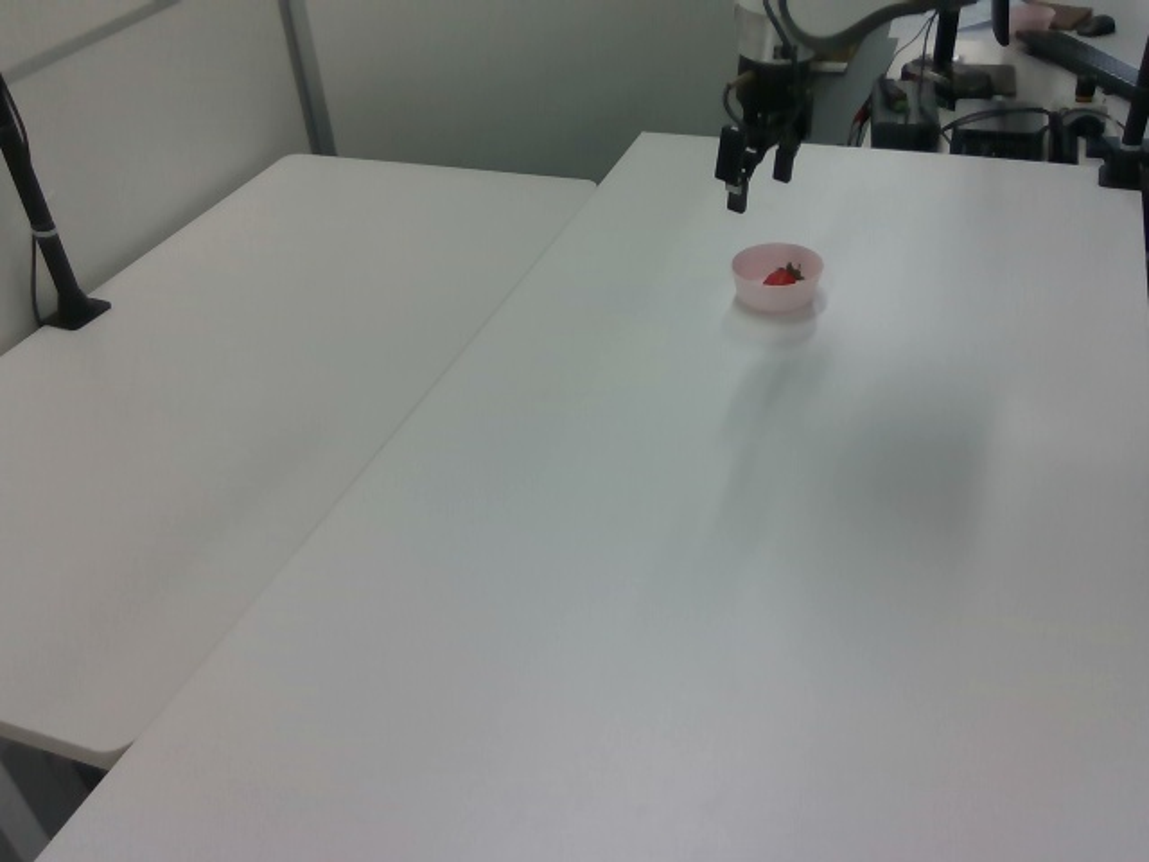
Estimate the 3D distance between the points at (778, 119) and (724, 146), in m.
0.07
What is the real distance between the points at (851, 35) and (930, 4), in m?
0.07
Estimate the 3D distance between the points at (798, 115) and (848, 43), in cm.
25.5
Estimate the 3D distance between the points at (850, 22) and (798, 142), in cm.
28.6
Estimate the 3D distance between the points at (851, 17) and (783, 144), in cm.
29.9
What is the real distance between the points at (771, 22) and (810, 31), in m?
0.12
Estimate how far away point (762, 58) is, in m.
1.11
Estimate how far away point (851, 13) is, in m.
0.95
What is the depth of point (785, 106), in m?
1.15
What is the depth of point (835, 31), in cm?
97.1
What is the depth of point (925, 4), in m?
0.93
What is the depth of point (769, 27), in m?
1.09
